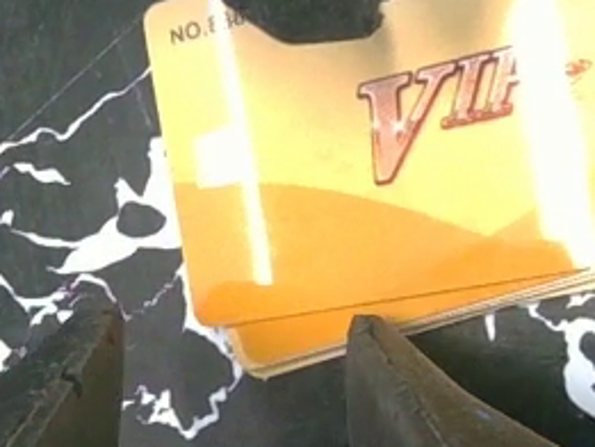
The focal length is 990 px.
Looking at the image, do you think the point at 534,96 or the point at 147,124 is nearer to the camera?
the point at 534,96

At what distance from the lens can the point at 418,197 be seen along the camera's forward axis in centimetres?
14.9

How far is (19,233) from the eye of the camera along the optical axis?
182 millimetres

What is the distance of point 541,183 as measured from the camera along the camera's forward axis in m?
0.143

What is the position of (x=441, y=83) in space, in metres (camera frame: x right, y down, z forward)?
(0.021, -0.021, 0.147)

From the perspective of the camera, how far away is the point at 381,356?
12.1cm

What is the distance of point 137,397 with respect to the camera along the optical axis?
0.173 metres

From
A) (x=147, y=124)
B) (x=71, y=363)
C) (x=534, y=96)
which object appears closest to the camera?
(x=71, y=363)

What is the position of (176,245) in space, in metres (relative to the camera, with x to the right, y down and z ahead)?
(-0.021, 0.004, 0.169)

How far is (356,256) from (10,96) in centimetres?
7.5

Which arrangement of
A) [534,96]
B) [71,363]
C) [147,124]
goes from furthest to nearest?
[147,124] > [534,96] > [71,363]

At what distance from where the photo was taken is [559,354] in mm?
145

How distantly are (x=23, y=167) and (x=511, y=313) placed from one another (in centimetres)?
9.2

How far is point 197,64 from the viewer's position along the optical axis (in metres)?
0.163

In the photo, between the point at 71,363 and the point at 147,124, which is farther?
the point at 147,124

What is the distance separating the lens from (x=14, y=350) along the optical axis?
7.22 inches

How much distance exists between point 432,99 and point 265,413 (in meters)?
0.058

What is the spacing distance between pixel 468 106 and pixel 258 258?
0.041 meters

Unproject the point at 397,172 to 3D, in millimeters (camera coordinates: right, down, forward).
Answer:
(15, -8, 150)

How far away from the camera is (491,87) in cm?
14.4

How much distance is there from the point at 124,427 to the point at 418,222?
6.6 cm

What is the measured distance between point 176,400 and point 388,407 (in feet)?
0.224
